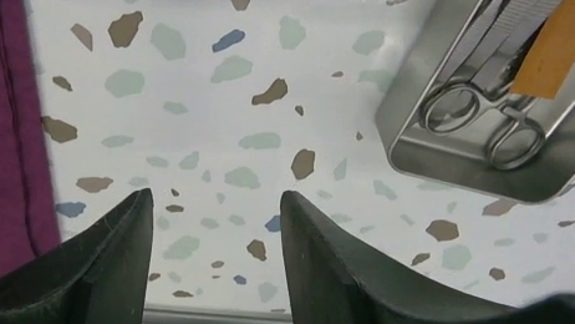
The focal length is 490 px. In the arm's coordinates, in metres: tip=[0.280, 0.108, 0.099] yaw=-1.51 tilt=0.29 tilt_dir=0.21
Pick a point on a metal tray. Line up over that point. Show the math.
Metal tray: at (574, 119)
Going straight down, the gripper lands at: (226, 68)
Offset right in the image ≈ 0.165 m
Offset up in the image ≈ -0.021 m
Image right, in the arm's axes = (cos(yaw), sin(yaw)) = (cos(-1.51), sin(-1.51)) = (0.061, -0.998)
Image up, in the arm's axes = (-sin(yaw), cos(yaw)) = (0.998, 0.061)
Move = offset right × image right + offset up × image up = 0.165 × (0.061, -0.998) + (-0.021) × (0.998, 0.061) = (-0.011, -0.166) m
New position = tip + move = (0.280, 0.108) + (-0.011, -0.166) = (0.269, -0.058) m
Distance to move = √((-0.011)² + (-0.166)²) = 0.166 m
Lined up to begin with (within 0.02 m)? 0.166 ≥ 0.02, so no
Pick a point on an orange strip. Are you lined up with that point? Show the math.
Orange strip: at (560, 41)
Going straight down, the gripper lands at: (226, 68)
Offset right in the image ≈ 0.140 m
Offset up in the image ≈ 0.020 m
Image right, in the arm's axes = (cos(yaw), sin(yaw)) = (cos(-1.51), sin(-1.51)) = (0.061, -0.998)
Image up, in the arm's axes = (-sin(yaw), cos(yaw)) = (0.998, 0.061)
Move = offset right × image right + offset up × image up = 0.140 × (0.061, -0.998) + 0.020 × (0.998, 0.061) = (0.029, -0.139) m
New position = tip + move = (0.280, 0.108) + (0.029, -0.139) = (0.309, -0.031) m
Distance to move = √(0.029² + (-0.139)²) = 0.142 m
Lined up (within 0.02 m)? 0.142 ≥ 0.02, so no
